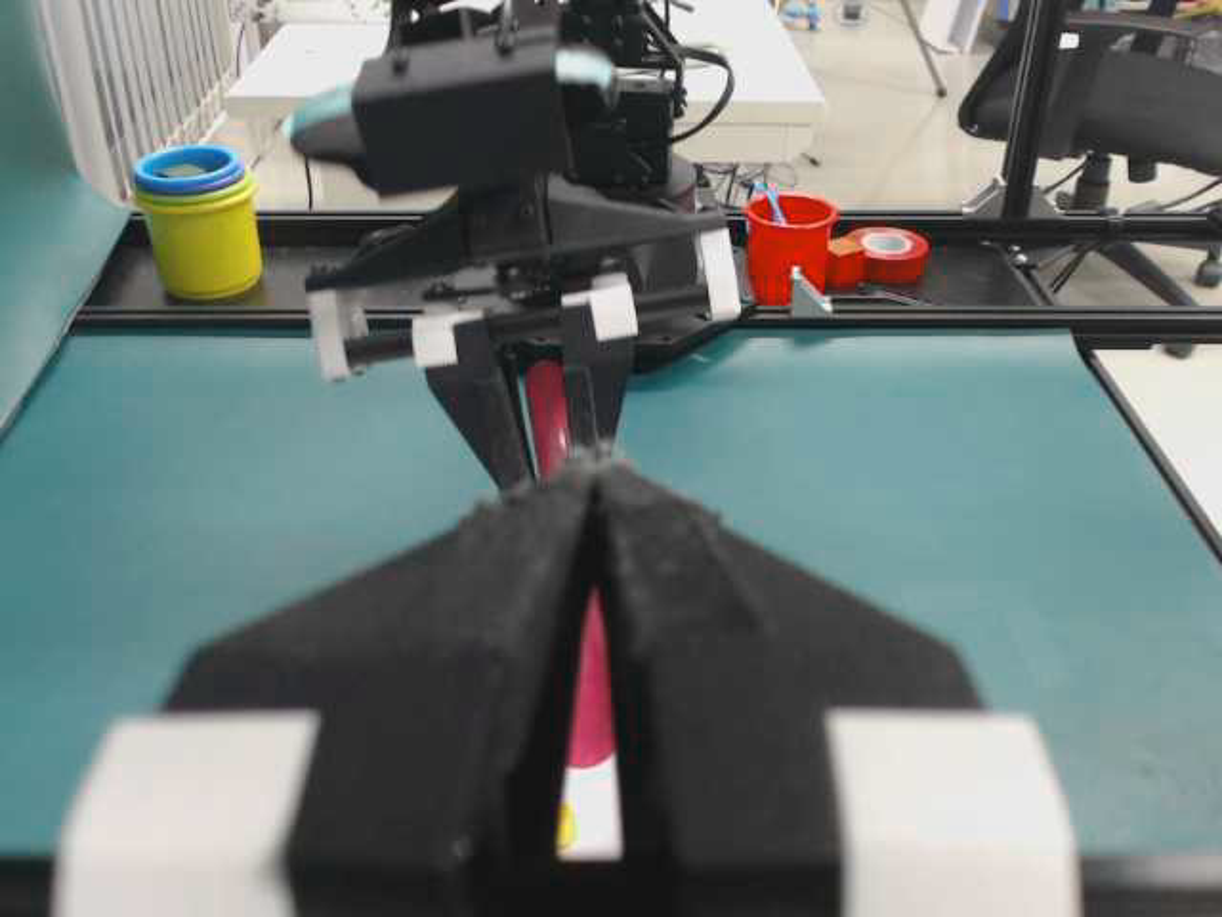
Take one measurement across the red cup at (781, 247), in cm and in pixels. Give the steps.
Actual span: about 5.6 cm
Edge pixels: (747, 241), (828, 257)
Span in the image = sqrt((828 - 747)^2 + (257 - 241)^2) = 83 px
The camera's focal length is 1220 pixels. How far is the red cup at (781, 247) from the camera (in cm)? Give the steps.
Distance = focal length * actual span / span in the image = 1220 * 5.6 / 83 = 82.3 cm
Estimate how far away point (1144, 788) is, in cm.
48.3
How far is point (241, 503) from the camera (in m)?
0.639
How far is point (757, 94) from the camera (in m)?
1.284
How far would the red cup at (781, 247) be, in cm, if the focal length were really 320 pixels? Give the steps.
Distance = focal length * actual span / span in the image = 320 * 5.6 / 83 = 21.6 cm
